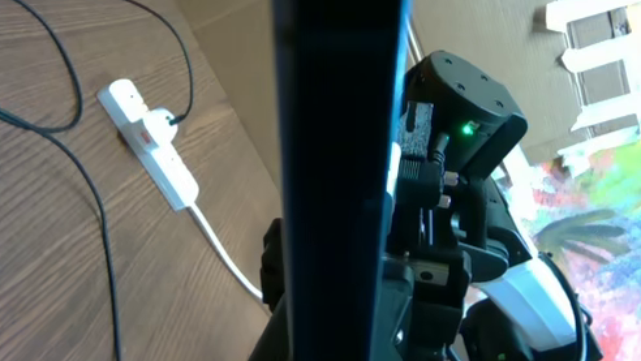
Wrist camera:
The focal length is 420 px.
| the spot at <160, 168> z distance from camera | 62.4 centimetres. |
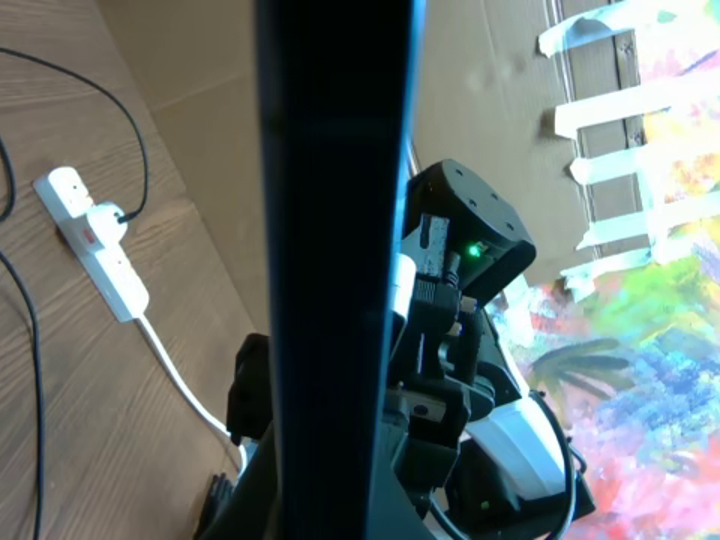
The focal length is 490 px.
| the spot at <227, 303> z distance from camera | 96.9 centimetres. |
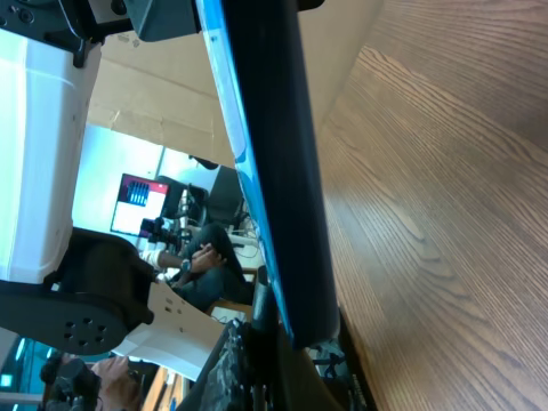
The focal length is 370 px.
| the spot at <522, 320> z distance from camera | 34.4 centimetres. |
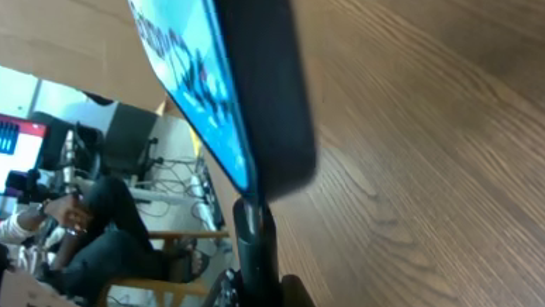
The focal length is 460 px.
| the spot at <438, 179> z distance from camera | 41.7 centimetres. |
